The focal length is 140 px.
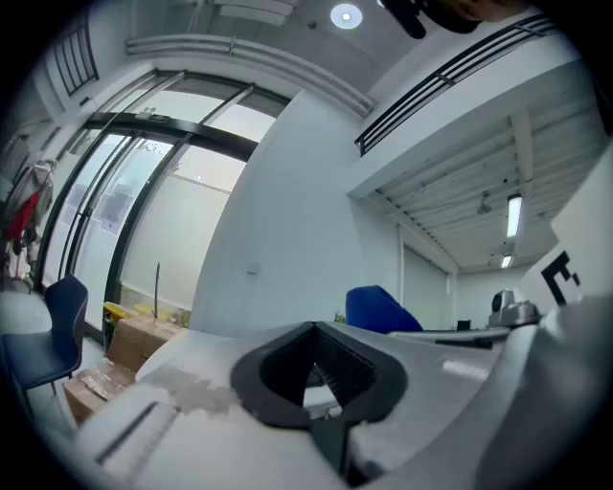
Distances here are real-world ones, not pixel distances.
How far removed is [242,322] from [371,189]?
1846 millimetres

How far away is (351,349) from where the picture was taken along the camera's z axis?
69 mm

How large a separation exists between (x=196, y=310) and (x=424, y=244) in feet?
11.626

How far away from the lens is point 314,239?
1361 millimetres

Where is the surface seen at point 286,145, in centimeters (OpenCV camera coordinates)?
(-27.3, -116.9, 144.1)

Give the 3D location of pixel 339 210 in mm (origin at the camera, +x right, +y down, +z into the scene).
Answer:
(328, -427, 1591)

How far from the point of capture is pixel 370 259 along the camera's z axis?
167.5cm

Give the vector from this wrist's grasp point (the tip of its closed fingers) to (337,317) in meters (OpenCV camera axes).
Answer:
(0.167, 0.401, 0.764)

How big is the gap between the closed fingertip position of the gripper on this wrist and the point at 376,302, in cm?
5.3

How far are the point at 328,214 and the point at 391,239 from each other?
116.7 cm

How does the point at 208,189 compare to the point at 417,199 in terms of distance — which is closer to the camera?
the point at 208,189

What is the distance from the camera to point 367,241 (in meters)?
1.714

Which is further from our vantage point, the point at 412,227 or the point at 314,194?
the point at 412,227

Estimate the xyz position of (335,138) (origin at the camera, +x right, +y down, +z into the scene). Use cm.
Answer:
(38.2, -167.7, 187.9)

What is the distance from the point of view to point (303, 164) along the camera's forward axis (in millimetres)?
1485

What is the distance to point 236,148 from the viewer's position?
4.668 feet

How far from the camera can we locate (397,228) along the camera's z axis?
2.148 metres

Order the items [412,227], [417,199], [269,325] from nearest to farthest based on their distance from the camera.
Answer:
1. [269,325]
2. [417,199]
3. [412,227]

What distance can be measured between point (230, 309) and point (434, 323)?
4316 millimetres

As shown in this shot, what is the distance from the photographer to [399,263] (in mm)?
1970

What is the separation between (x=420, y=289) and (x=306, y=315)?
9.039 ft

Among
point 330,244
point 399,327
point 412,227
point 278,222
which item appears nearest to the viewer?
point 399,327

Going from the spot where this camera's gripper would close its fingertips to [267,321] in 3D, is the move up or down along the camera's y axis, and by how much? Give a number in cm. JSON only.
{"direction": "down", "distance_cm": 51.5}

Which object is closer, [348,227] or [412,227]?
[348,227]

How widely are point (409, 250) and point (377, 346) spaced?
3.160 meters

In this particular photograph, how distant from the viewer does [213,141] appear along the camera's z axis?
1300 mm

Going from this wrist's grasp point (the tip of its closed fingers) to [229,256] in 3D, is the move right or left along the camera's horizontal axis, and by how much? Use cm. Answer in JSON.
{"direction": "left", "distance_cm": 61.3}
